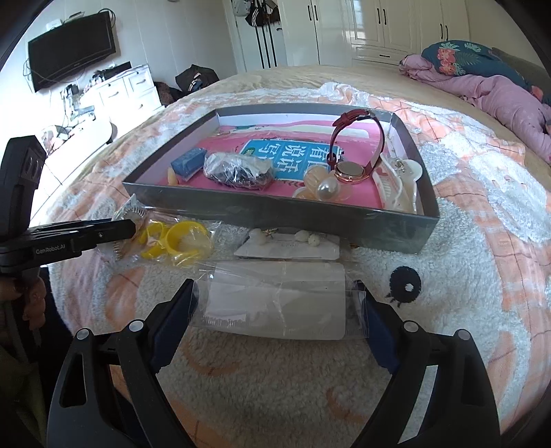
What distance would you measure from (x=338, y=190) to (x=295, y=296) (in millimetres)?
79

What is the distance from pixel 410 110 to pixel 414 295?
35.6 centimetres

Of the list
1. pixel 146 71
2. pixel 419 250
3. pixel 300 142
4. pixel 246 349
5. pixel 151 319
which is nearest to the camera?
pixel 151 319

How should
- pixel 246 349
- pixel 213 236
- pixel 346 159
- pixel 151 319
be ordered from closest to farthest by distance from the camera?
pixel 151 319 < pixel 246 349 < pixel 213 236 < pixel 346 159

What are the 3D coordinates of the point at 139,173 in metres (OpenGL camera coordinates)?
(-0.165, 0.065, -0.217)

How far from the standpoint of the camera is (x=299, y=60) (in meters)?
1.98

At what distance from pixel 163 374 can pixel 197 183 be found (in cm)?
19.7

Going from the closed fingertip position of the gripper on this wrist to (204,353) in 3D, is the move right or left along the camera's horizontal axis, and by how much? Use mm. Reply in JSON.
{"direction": "left", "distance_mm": 42}

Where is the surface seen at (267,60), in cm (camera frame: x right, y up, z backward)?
(-9.8, 258.0, -254.3)

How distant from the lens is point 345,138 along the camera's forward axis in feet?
0.86

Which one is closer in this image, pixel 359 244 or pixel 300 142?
pixel 359 244

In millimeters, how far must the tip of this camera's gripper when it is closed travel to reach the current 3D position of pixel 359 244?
68

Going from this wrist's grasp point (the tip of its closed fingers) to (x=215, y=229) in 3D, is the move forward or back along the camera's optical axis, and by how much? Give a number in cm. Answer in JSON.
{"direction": "forward", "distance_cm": 4.8}

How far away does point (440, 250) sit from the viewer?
0.12m

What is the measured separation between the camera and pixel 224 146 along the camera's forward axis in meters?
0.28

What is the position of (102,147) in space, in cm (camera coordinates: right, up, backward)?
(-109.4, 50.5, -94.3)

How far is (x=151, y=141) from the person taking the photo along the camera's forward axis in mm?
394

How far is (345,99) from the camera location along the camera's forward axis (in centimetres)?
39.7

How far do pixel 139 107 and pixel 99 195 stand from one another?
1.41 metres

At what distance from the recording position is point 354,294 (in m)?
0.09

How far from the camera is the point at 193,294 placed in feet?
0.33

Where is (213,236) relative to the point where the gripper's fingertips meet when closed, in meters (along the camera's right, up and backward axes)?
(-0.052, 0.028, -0.042)

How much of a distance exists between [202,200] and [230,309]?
0.10 metres

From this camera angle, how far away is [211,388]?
8.7 centimetres

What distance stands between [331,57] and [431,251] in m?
2.70

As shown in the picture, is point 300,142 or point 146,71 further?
point 146,71

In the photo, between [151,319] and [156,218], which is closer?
[151,319]
